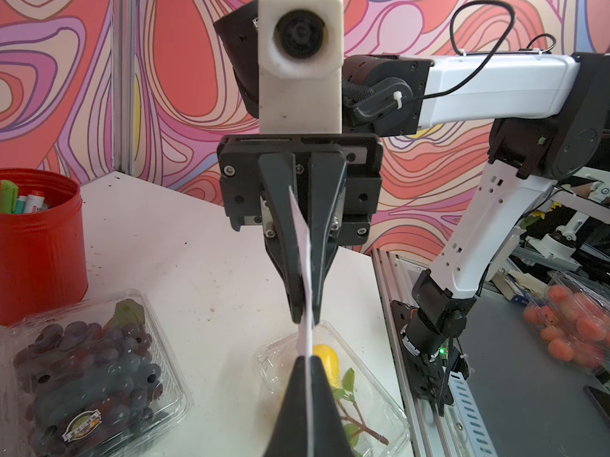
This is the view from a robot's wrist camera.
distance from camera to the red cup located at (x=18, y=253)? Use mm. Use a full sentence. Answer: In camera coordinates, the red cup located at (x=18, y=253) has a depth of 308 mm.
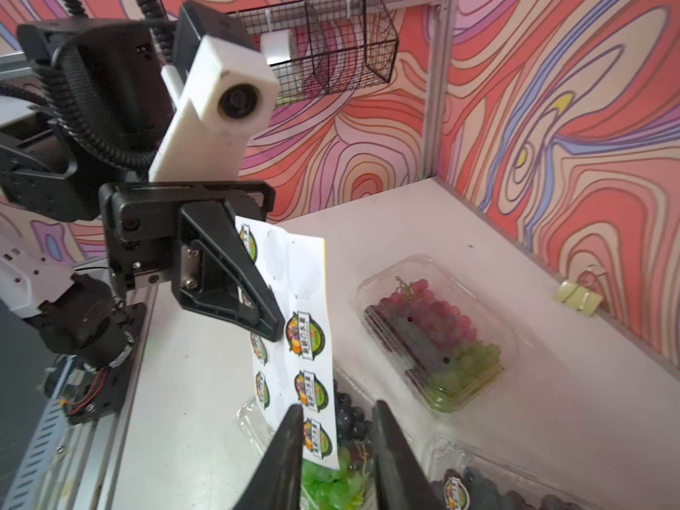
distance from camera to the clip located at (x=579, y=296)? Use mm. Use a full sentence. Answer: In camera coordinates, the clip located at (x=579, y=296) has a depth of 457 mm.
